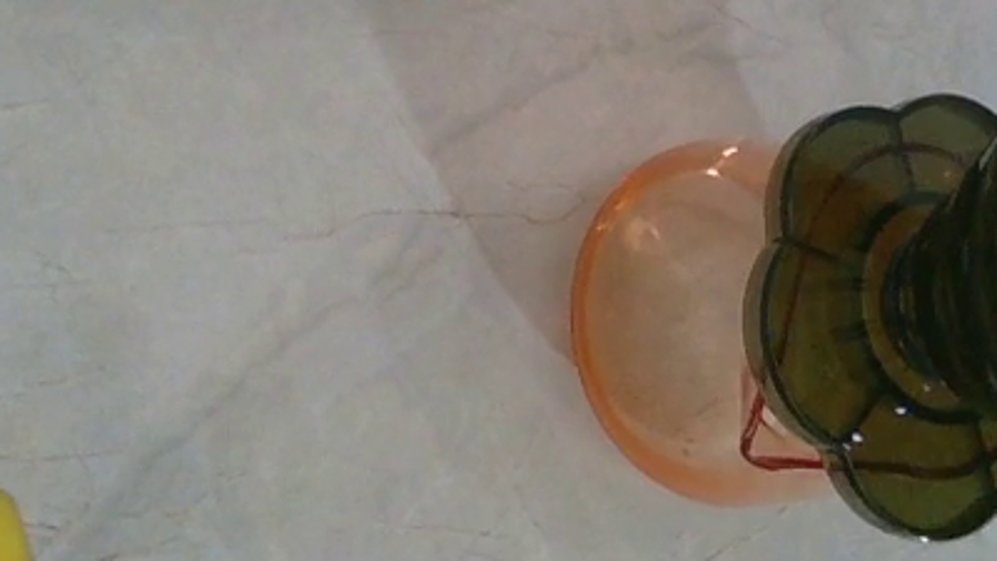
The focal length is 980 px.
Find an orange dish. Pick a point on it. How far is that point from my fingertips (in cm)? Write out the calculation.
Where the fingertips would meet: pixel (517, 540), depth ≈ 9.3 cm
Orange dish: pixel (654, 317), depth ≈ 28.6 cm
Ahead = object depth - fingertip depth = 28.6 - 9.3 = 19.3 cm
Right of the fingertips ≈ 4.2 cm
Down from the fingertips ≈ 0.8 cm
Straight-line distance = √(ahead² + right² + down²) = √(19.3² + 4.2² + 0.8²) = 19.8 cm
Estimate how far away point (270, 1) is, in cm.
25.8
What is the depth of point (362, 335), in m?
0.254
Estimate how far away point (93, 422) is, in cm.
22.5
